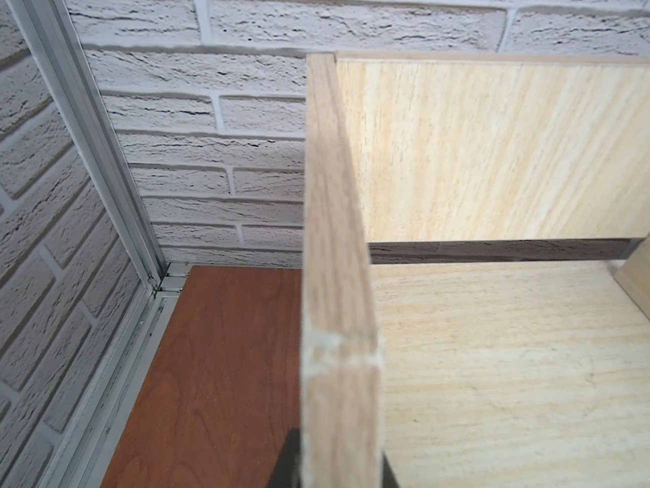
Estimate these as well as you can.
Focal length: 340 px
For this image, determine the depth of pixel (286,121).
Approximately 409 millimeters.
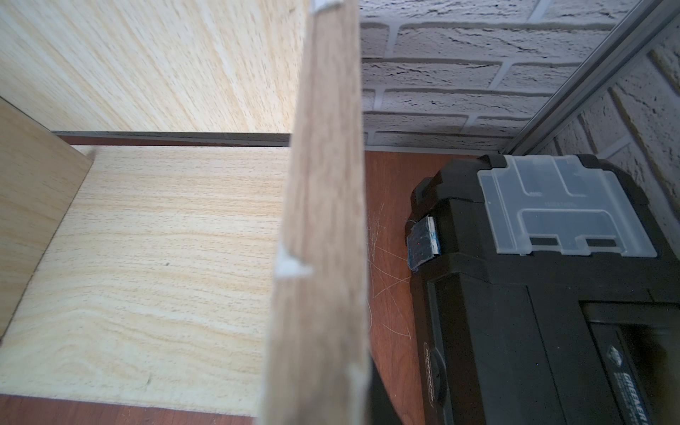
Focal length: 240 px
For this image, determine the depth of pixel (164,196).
Approximately 162 millimeters.
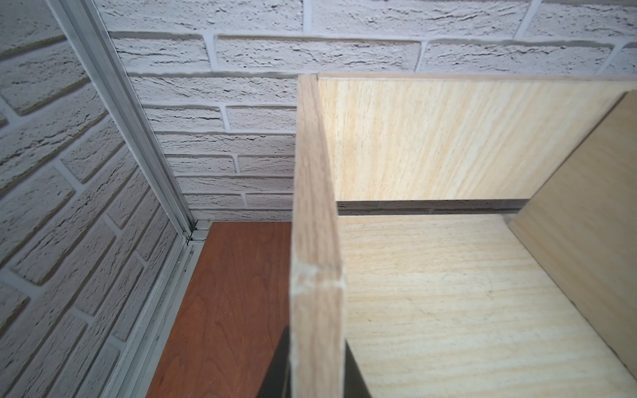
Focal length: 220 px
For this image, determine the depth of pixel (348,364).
Approximately 76 millimeters.
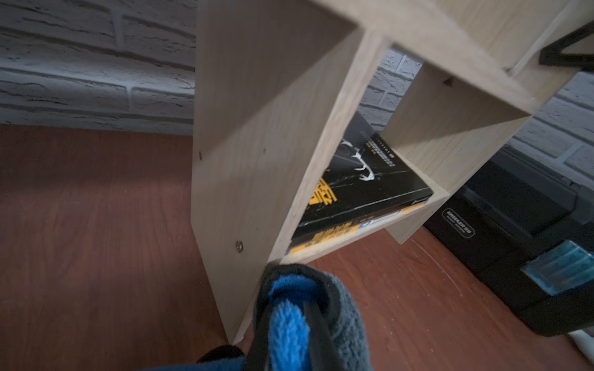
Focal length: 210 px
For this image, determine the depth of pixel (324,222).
Approximately 136 millimeters.
